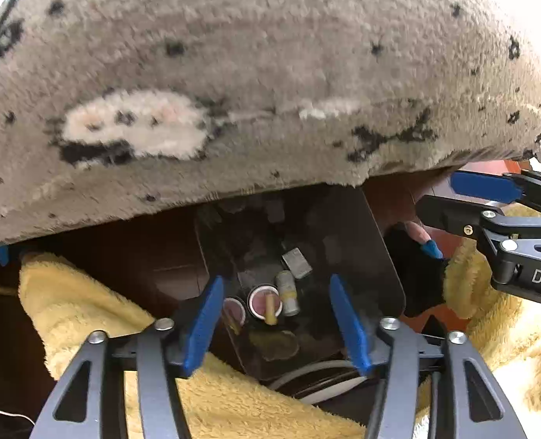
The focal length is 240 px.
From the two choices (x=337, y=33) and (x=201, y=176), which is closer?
(x=337, y=33)

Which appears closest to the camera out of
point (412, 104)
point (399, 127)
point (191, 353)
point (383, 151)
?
point (191, 353)

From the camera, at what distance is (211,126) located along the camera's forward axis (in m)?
0.13

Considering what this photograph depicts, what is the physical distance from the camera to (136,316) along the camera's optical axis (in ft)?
0.92

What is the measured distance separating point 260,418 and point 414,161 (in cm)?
28.5

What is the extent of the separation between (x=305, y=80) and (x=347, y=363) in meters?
0.41

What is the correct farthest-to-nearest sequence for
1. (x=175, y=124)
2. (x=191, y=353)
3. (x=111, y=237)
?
(x=111, y=237)
(x=175, y=124)
(x=191, y=353)

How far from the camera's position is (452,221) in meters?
0.10

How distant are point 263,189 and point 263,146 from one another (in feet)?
0.23

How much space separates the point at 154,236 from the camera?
1.472 ft

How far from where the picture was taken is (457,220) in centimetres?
9.6

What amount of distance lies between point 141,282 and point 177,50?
44.9 cm

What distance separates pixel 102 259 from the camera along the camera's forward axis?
414 mm

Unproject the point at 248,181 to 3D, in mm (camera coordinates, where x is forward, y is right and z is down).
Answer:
(201, -18, -32)

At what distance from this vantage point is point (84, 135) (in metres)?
0.10

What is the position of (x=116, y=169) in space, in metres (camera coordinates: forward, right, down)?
(0.132, -0.101, -0.032)

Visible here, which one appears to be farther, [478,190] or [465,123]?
[465,123]

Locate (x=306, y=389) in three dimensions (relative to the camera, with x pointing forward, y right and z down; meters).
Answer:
(0.262, 0.046, 0.229)

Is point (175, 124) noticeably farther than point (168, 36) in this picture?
Yes

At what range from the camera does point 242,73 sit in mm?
98

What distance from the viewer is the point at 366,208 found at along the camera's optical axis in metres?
0.28

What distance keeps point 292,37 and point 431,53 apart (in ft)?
0.29
